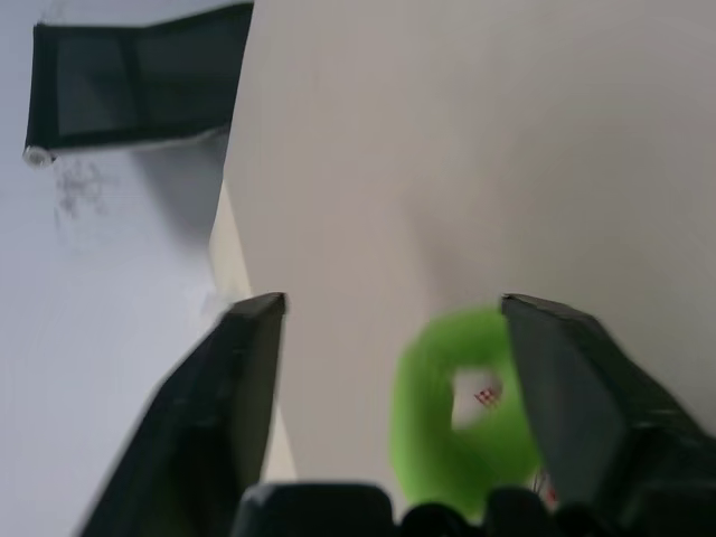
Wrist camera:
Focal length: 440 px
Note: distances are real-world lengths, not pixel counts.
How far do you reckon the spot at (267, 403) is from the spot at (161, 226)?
0.873 m
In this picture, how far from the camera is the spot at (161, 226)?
0.863 m
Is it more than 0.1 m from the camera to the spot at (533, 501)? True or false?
false
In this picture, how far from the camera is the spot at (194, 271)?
0.837 m
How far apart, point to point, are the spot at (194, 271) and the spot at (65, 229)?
0.250 m
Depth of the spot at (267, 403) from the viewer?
0.080 m
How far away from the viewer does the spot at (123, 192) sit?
0.875 m
